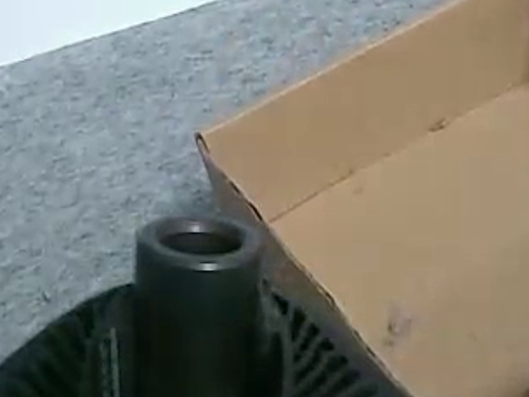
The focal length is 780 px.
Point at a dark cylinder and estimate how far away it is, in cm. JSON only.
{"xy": [196, 297], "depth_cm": 11.1}
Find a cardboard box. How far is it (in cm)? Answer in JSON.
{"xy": [519, 189], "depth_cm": 27.4}
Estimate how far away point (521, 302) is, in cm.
23.9
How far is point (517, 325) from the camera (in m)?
0.233
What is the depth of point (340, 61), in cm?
28.1
